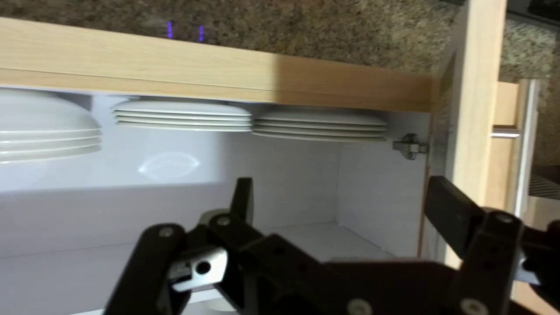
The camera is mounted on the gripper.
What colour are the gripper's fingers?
Black.

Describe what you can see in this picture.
A wrist camera looks into an open kitchen cupboard with a white interior and pale wood edges, beneath a speckled brown countertop. Stacks of white dishes sit near the top edge of the opening, and an open door with a metal hinge is on the right. Black gripper parts fill much of the bottom of the view.

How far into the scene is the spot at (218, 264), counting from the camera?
115 mm

